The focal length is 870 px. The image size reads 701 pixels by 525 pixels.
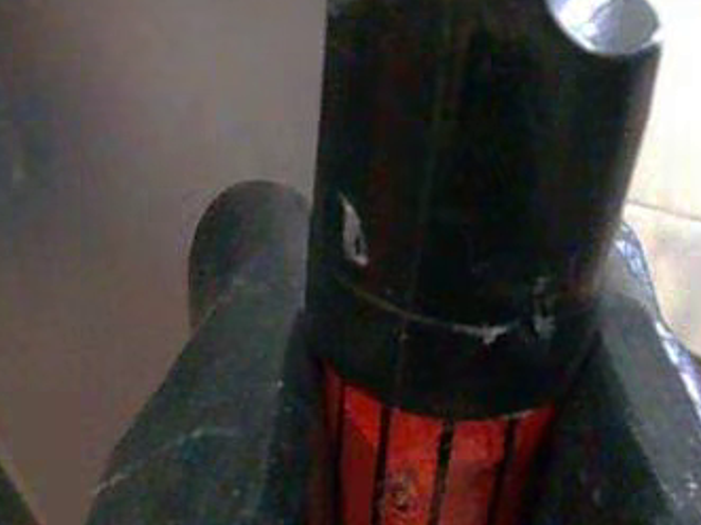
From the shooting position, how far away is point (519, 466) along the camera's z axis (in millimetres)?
72

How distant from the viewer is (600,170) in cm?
5.8

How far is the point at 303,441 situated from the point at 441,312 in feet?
0.045

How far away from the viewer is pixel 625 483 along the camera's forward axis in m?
0.061

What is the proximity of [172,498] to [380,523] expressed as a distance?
0.024 metres

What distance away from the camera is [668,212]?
0.859m

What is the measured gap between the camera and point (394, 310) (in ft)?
0.207

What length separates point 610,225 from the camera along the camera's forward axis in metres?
0.062

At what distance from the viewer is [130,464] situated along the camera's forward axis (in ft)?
0.205

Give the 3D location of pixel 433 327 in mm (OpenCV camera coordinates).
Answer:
(6, 5, 63)

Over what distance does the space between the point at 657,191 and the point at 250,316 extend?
0.840 meters

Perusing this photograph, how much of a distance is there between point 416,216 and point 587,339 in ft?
0.064

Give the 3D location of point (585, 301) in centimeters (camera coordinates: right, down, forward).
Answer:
(1.7, 0.3, 6.4)

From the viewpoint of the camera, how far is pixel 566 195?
0.188ft

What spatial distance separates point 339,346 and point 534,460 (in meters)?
0.020

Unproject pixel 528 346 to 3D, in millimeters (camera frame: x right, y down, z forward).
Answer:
(13, 6, 64)

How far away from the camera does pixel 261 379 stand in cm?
6.6
